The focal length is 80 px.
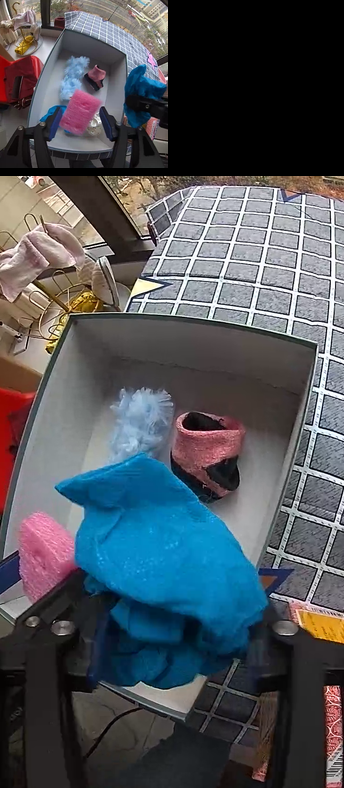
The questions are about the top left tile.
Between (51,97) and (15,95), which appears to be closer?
(51,97)

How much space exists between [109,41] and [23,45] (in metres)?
0.904

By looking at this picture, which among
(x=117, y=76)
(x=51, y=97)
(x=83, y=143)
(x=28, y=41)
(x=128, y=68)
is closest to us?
(x=83, y=143)

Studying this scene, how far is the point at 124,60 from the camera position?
21.8 cm

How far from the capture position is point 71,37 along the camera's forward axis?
7.87 inches

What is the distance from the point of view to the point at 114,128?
69 mm

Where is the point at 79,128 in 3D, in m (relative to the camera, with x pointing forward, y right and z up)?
(0.098, -0.006, -0.062)

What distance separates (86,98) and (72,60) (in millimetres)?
144

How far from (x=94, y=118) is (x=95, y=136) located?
105 mm

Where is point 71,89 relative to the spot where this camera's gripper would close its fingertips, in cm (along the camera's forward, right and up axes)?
(6.9, -2.6, 2.6)

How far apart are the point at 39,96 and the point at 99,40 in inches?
8.29

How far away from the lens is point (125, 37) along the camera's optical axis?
40.1cm

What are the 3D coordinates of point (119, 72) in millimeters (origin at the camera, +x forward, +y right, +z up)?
(233, 112, 39)

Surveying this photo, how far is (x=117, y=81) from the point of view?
9.13 inches

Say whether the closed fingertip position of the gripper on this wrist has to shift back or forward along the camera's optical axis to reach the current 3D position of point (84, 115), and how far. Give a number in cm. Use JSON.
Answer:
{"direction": "back", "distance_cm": 2.9}

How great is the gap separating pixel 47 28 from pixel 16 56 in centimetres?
51.5

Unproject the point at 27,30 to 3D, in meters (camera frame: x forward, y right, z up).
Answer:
(0.621, -0.692, 0.687)

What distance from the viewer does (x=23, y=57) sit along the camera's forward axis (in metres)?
0.702

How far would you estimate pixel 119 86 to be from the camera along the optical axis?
0.213 m

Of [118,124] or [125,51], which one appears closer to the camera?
[118,124]

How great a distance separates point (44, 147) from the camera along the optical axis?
0.135ft

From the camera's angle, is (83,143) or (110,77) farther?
(110,77)

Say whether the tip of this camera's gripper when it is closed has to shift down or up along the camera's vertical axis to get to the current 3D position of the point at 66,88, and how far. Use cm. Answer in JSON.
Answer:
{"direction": "up", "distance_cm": 3.0}

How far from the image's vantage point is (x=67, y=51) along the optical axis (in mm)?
260

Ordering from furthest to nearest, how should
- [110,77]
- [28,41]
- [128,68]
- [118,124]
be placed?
[28,41], [128,68], [110,77], [118,124]

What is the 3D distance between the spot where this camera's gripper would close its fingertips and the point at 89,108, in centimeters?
3.2
